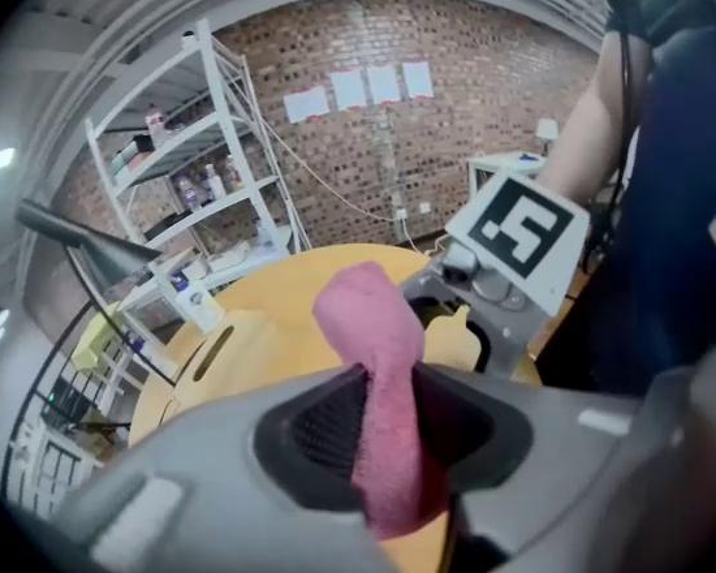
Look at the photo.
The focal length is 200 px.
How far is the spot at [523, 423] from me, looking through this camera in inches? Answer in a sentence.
The distance between the camera and the spot at [523, 423] comes out to 1.4in.
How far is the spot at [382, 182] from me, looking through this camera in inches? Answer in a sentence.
The distance between the camera and the spot at [382, 182] comes out to 56.1in.
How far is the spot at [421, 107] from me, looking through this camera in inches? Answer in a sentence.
The distance between the camera and the spot at [421, 107] comes out to 42.4in.
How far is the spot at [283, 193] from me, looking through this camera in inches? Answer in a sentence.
The distance between the camera and the spot at [283, 193] comes out to 53.1in.
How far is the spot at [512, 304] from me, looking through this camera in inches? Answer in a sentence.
The distance between the camera and the spot at [512, 304] comes out to 4.1in.
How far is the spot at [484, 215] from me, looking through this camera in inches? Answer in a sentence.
The distance between the camera and the spot at [484, 215] comes out to 4.1in.
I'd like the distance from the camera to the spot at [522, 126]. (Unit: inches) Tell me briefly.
The depth of the spot at [522, 126] is 44.8in.
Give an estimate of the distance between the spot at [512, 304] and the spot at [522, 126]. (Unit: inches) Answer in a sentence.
Going straight from the spot at [512, 304] to the spot at [522, 126] covers 93.2in.
